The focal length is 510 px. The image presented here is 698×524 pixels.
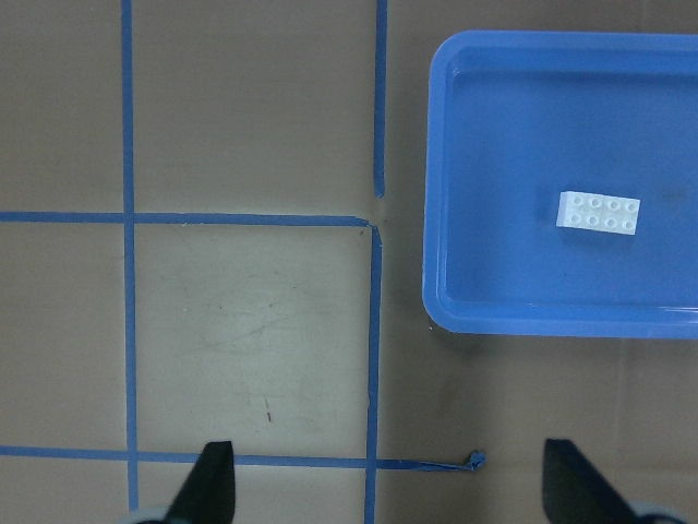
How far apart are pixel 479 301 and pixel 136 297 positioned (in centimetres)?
33.3

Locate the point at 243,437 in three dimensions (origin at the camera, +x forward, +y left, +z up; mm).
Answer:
(505, 108, -173)

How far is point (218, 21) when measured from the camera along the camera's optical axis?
0.473 metres

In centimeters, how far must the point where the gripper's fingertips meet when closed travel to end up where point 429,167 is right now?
32.3

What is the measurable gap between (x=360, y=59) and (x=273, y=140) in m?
0.111

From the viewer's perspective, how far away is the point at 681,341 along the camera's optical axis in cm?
48.3

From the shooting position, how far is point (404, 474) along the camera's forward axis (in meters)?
0.503

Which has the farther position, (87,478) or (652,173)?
(87,478)

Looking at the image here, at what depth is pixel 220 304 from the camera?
495mm

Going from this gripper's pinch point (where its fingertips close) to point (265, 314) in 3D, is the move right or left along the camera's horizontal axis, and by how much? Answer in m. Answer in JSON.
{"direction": "left", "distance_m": 0.097}

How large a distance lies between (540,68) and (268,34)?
9.97 inches

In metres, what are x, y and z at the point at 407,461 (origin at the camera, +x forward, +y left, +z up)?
(0.501, -0.055, -0.195)

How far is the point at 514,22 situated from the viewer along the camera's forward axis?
0.464 meters

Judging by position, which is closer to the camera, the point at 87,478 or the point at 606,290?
the point at 606,290

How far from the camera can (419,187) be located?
18.87 inches

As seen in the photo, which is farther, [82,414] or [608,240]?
[82,414]

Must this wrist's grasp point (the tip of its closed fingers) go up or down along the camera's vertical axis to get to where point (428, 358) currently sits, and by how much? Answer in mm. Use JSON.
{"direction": "down", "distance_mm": 34}

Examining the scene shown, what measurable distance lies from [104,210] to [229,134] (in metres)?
0.143

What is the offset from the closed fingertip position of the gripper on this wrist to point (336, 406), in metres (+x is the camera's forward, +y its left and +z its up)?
(0.339, 0.028, -0.083)

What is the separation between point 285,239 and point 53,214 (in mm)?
227

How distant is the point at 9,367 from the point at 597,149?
61.1 centimetres

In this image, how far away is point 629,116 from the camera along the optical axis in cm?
46.7

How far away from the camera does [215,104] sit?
1.574 ft

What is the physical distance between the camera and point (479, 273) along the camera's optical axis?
0.483 m

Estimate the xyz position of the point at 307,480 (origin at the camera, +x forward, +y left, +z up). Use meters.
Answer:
(0.506, 0.045, -0.217)
